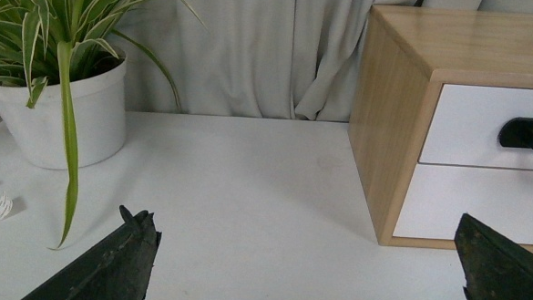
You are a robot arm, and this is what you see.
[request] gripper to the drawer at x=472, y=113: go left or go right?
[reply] right
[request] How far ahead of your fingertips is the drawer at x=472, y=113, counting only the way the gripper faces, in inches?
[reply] 8.5 in
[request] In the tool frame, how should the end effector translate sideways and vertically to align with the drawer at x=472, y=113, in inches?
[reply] 6.7 in right / 2.2 in down
